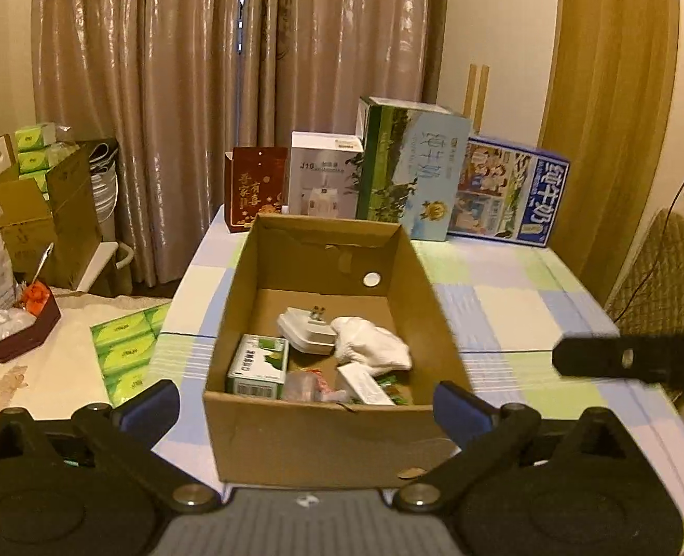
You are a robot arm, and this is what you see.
Question: Quick one: depth of the spot at (483, 449)? Measure in centimetres. Format: JSON
Answer: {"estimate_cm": 7.5}

Question: Between the spot at (385, 81) and the spot at (87, 234), which is further from where the shot was taken? Format: JSON
Answer: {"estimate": "spot at (385, 81)"}

Question: The spot at (449, 308) — depth? Measure in centimetres. Format: JSON
Answer: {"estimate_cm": 62.3}

Question: Is the spot at (519, 245) nearer to the point the photo was taken from than the spot at (251, 368)? Format: JSON
Answer: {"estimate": false}

Question: Distance of the spot at (385, 81) relative to the spot at (25, 364)? Measure in centimetres. Format: JSON
Answer: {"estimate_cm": 165.1}

